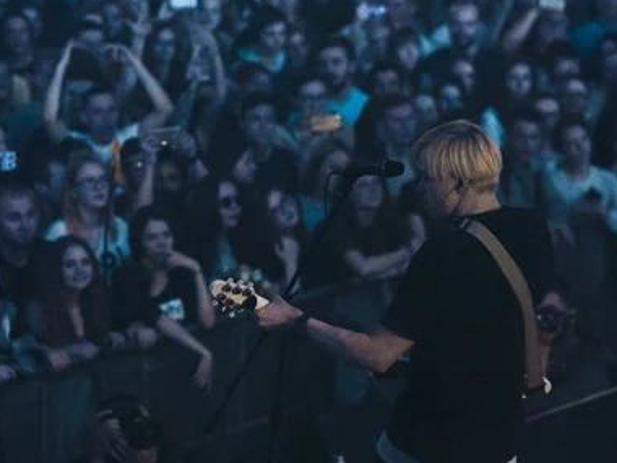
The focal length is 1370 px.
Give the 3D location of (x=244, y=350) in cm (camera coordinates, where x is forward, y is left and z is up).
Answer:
(664, 31, -57)

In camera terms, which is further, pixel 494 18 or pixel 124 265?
pixel 494 18

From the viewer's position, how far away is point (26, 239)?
264 inches

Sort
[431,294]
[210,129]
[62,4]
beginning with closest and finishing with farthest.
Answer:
[431,294] → [210,129] → [62,4]

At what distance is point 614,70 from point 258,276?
3.96 meters

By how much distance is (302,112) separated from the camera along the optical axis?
8492mm

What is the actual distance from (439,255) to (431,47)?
6866 mm

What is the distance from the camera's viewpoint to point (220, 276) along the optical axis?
7004 mm

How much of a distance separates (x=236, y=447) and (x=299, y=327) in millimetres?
2625

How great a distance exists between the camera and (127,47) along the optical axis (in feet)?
29.1

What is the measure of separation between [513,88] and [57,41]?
10.4ft

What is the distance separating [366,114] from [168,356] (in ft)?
9.46

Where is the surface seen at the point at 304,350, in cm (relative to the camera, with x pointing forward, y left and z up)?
(691, 2, -60)

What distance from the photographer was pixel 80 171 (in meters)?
6.84

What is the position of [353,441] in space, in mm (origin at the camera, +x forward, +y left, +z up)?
(6443, -209, -982)

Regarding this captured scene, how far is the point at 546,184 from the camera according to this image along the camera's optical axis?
8.34 meters

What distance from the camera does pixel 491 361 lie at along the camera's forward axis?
160 inches

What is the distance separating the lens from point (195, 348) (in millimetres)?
6406

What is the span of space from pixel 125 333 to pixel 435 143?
2726 millimetres

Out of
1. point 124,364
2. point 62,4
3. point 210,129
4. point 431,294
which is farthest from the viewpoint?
point 62,4

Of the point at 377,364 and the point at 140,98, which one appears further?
the point at 140,98

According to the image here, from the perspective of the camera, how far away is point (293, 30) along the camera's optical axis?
9726 mm
